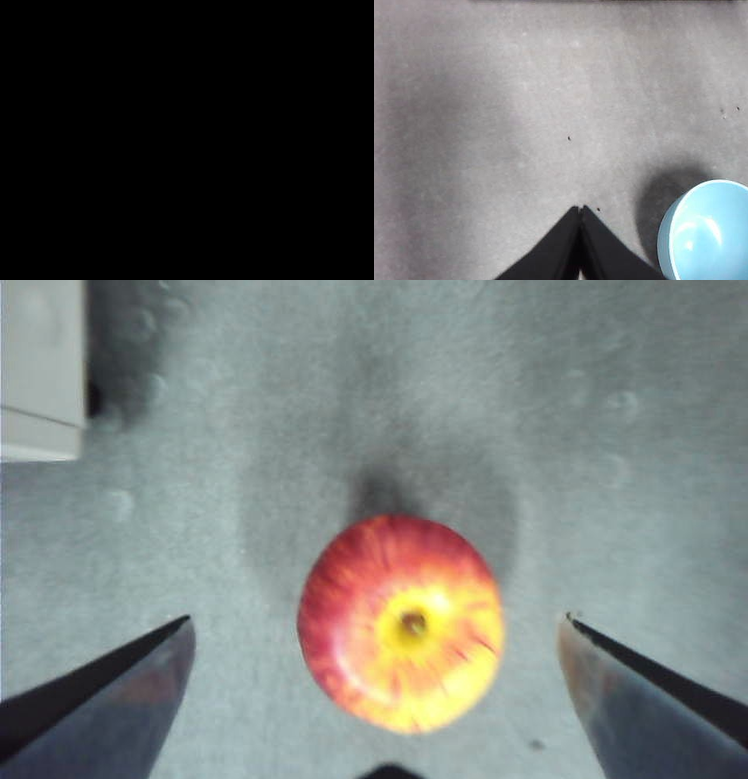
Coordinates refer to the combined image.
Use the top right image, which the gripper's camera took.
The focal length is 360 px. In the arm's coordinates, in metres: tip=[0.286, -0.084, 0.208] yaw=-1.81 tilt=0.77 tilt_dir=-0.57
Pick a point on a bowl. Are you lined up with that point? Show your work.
Bowl: pixel (723, 234)
Spot straight below the gripper: (511, 261)
Offset right in the picture ≈ 0.211 m
Offset up in the picture ≈ 0.027 m
Picture right, in the arm's axes = (cos(yaw), sin(yaw)) = (cos(-1.81), sin(-1.81)) = (-0.237, -0.972)
Picture up, in the arm's axes = (-sin(yaw), cos(yaw)) = (0.972, -0.237)
Move = offset right · picture right + offset up · picture up = 0.211 · (-0.237, -0.972) + 0.027 · (0.972, -0.237) = (-0.024, -0.211) m
Target = tip + move = (0.286, -0.084) + (-0.024, -0.211) = (0.262, -0.295) m
Length of the move = √((-0.024)² + (-0.211)²) = 0.212 m
Lined up (within 0.02 m)? 0.212 ≥ 0.02, so no
